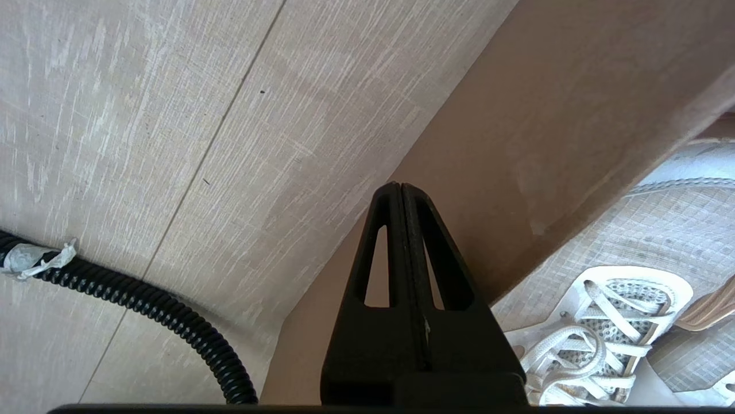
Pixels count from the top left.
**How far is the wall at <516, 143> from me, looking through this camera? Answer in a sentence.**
The z-distance from the camera to the wall at <516, 143> is 12.5 centimeters.

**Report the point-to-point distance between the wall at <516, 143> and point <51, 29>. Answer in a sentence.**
distance from the wall at <516, 143> to point <51, 29> is roughly 25.5 centimeters

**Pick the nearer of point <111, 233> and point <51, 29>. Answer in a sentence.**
In this photo, of point <111, 233> and point <51, 29>, the one closer to the camera is point <51, 29>.

